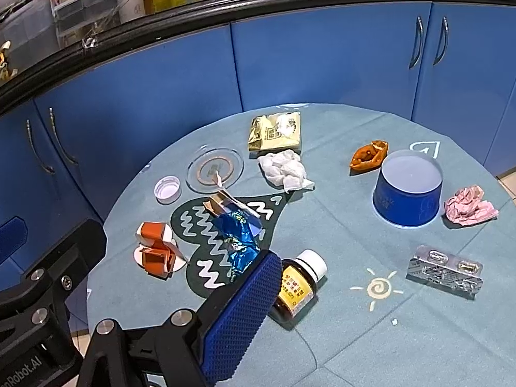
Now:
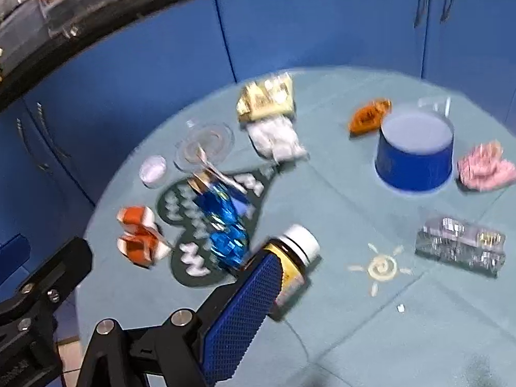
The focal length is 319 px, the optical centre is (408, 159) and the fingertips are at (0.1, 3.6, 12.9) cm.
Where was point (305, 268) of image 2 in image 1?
[316, 287]
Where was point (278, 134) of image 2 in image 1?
[287, 166]
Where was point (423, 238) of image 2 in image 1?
[414, 265]
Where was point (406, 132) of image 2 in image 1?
[402, 174]
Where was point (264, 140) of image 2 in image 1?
[275, 171]
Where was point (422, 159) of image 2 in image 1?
[415, 198]
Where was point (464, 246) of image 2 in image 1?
[448, 272]
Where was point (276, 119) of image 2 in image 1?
[285, 152]
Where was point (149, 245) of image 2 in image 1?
[167, 259]
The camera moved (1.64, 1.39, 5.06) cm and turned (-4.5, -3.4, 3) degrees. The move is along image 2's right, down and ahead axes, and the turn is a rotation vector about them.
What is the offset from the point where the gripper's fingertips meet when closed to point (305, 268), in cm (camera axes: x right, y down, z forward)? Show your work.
In image 1: (316, 287)
Lens distortion: large, but it has little effect on this depth
Corrected for the turn = (316, 287) rotated by (4.5, 3.4, -3) degrees = (344, 261)
Shift in x = 344 - 305 = 39 px
Pixels from centre = 344 - 408 = -64 px
Depth = (focal length · move right - pixels from centre · move ahead) / shift = (319 · 1.64 - (-64) · 5.06) / 39 = (523.16 - (-323.84)) / 39 = 847 / 39 = 21.7 cm
Right of the camera ≈ -7.6 cm
Down from the camera ≈ 8.0 cm
From the fingertips = (right, down, depth) - fingertips = (-7.6, 8.0, 21.7) - (0.1, 3.6, 12.9) = (-7.7, 4.4, 8.8) cm
Between the fingers? no
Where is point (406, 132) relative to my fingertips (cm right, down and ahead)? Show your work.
In image 1: (402, 174)
Lens distortion: small
Corrected for the turn = (402, 174) rotated by (4.5, 3.4, -3) degrees = (421, 149)
Shift in y = 149 - 132 = 17 px
Pixels from centre = 149 - 159 = -10 px
Depth = (focal length · move down - pixels from centre · move ahead) / shift = (319 · 1.39 - (-10) · 5.06) / 17 = (443.41 - (-50.6)) / 17 = 494.01 / 17 = 29.1 cm
Right of the camera = (x - centre x) · depth / focal length = (406 - 408) · 29.1 / 319 = -0.2 cm
Down from the camera = (y - centre y) · depth / focal length = (132 - 159) · 29.1 / 319 = -2.5 cm
From the fingertips = (right, down, depth) - fingertips = (-0.2, -2.5, 29.1) - (0.1, 3.6, 12.9) = (-0.3, -6.1, 16.2) cm
Between the fingers? no
